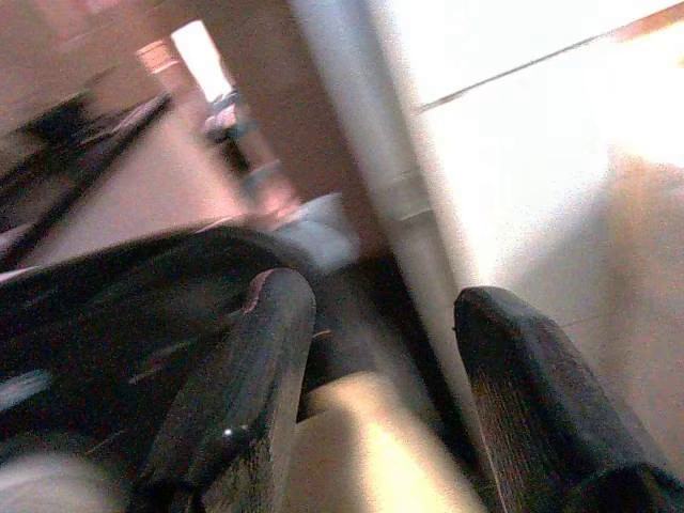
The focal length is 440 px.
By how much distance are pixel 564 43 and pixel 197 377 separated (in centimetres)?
25.5

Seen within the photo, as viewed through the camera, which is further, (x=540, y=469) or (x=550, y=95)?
(x=550, y=95)

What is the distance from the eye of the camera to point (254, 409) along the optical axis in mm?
60

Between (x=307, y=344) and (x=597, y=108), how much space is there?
250 millimetres

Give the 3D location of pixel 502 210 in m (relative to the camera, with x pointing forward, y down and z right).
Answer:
(0.282, -0.030, 0.102)

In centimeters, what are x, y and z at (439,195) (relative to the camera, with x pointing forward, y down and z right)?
(27.6, -3.9, 6.0)

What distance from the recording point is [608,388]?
0.210 feet

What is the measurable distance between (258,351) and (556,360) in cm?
4.6

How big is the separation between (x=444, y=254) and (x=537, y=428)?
24.9 centimetres

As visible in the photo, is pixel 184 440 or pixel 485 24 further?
pixel 485 24

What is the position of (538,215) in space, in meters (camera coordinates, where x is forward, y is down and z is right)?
(0.288, -0.027, 0.128)

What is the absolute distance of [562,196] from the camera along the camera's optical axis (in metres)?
0.28

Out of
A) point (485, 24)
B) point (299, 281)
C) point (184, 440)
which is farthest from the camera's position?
point (485, 24)

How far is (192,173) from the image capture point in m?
0.90

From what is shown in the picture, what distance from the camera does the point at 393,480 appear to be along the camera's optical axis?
0.385 ft

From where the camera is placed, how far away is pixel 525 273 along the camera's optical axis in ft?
1.02

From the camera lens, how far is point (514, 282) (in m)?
0.31

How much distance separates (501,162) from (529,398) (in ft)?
0.74

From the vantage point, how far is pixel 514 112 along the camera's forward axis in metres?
0.25

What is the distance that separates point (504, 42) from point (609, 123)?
88 millimetres

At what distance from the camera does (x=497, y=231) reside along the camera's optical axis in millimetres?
289

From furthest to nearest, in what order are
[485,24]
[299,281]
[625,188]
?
[625,188], [485,24], [299,281]

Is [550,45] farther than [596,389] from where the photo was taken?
Yes
